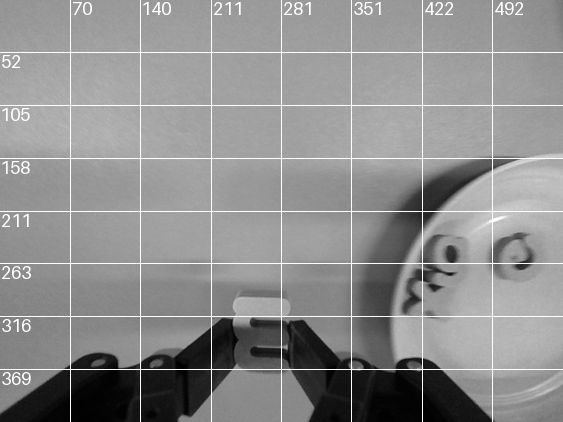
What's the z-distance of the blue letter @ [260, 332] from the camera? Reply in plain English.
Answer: It's about 14.4 cm away.
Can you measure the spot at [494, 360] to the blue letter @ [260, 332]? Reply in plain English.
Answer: Estimated: 19.6 cm.
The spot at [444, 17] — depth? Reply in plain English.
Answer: 20.5 cm from the camera.
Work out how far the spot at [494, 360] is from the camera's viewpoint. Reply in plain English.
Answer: Maybe 24.2 cm.
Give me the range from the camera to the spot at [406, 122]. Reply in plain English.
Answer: Depth: 21.2 cm.
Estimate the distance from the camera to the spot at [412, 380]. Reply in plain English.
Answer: It's about 9.9 cm away.
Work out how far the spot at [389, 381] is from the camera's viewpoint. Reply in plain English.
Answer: Estimated at 10.5 cm.
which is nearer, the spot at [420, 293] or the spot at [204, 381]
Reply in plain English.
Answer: The spot at [204, 381] is nearer.
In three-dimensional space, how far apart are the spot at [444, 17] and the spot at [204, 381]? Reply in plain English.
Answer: Straight line: 23.3 cm.
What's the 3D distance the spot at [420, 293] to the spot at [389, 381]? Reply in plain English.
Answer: Just about 12.3 cm.
